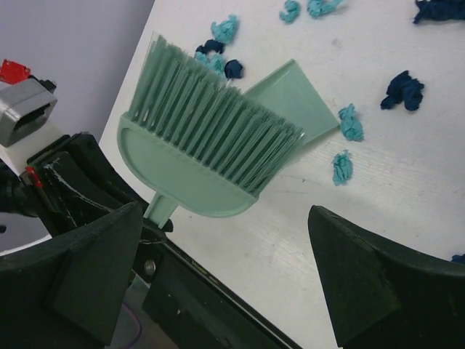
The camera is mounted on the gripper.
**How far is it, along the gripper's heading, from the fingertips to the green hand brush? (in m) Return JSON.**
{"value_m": 0.068}

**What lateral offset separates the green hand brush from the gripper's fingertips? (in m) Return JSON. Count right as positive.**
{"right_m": -0.020}

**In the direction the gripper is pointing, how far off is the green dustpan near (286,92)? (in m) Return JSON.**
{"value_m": 0.332}

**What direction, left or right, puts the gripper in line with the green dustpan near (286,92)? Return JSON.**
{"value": "right"}

